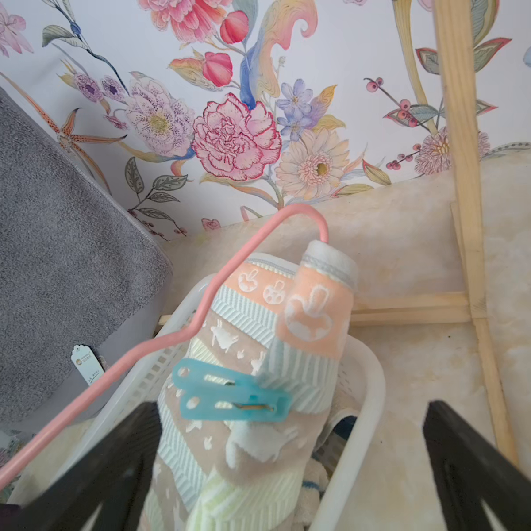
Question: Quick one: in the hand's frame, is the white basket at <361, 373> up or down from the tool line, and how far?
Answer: down 3.5 inches

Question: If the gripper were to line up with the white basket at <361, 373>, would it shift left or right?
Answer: right

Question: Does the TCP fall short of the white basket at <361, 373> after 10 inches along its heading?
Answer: nope

